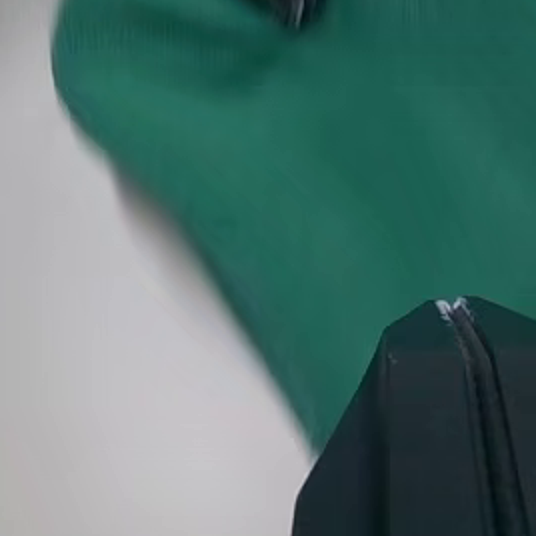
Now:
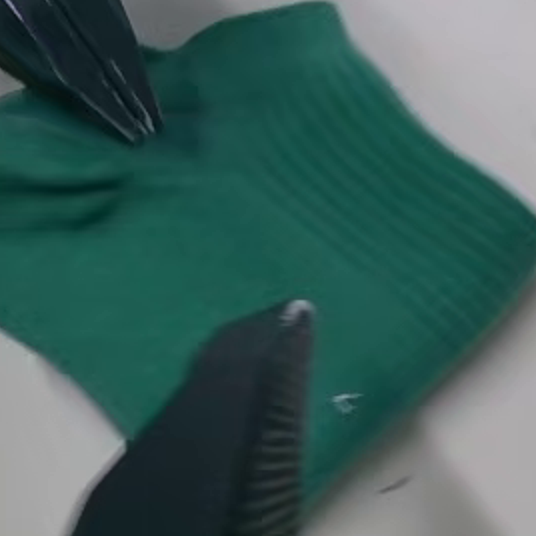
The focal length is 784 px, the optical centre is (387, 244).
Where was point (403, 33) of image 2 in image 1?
out of view
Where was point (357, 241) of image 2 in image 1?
[531, 169]
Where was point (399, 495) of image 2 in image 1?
hidden
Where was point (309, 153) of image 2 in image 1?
[492, 61]
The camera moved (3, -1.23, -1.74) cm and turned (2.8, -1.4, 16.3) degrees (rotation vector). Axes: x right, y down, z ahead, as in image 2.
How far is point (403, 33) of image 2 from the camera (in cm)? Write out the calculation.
Match in image 1: out of view, so can't triangulate
Depth by eye ≈ 19.7 cm
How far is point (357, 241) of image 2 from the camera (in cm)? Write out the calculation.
Match in image 1: (531, 169)
Lens distortion: small
Without the rotation = (531, 169) rotated by (-2.8, 1.4, -16.3) degrees = (528, 167)
Shift in x = 528 − 357 = 171 px
Pixels from centre = 528 − 387 = 141 px
Depth = (focal length × move right − pixels from centre × move ahead) / shift = (784 × 3 − 141 × (-1.74)) / 171 = (2352 − (-245.34)) / 171 = 2597.34 / 171 = 15.2 cm
